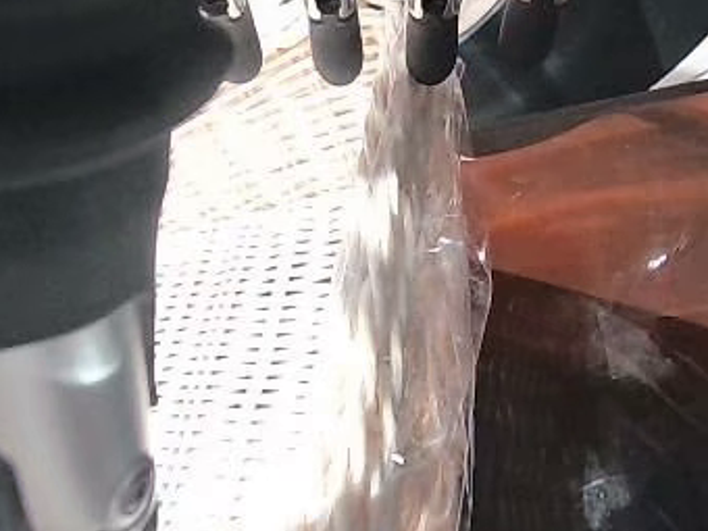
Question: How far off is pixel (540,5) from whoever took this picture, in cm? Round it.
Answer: About 14 centimetres.

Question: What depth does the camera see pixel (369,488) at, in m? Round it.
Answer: It's about 0.13 metres away.

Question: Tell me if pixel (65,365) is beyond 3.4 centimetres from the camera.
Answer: Yes

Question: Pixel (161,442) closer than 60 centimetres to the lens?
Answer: Yes

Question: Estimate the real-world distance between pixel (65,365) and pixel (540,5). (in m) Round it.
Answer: It comes to 0.12 metres.

